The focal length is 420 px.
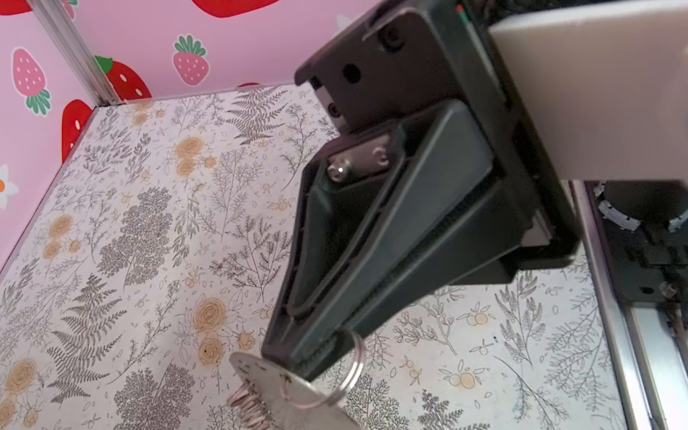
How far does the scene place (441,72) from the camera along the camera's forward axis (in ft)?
0.412

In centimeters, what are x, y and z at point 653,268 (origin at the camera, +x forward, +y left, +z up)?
(42.1, -25.9, -4.6)

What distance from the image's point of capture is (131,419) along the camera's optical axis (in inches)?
15.04

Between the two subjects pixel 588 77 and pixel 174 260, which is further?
pixel 174 260

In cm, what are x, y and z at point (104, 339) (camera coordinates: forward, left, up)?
(43.9, 28.1, -13.6)

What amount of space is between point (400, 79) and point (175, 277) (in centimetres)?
42.5

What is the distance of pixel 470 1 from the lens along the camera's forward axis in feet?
0.441

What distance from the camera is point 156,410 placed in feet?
1.263

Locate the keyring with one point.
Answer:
(303, 410)

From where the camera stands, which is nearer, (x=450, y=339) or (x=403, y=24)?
(x=403, y=24)

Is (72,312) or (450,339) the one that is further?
(72,312)

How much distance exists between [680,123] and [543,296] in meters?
0.356

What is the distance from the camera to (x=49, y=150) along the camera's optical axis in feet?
2.117

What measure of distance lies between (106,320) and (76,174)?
0.290 meters

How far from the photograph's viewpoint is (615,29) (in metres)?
0.112

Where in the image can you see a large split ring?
(353, 372)

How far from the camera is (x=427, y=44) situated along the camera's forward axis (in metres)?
0.122

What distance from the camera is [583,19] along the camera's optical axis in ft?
0.383

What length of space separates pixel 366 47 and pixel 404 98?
19 millimetres
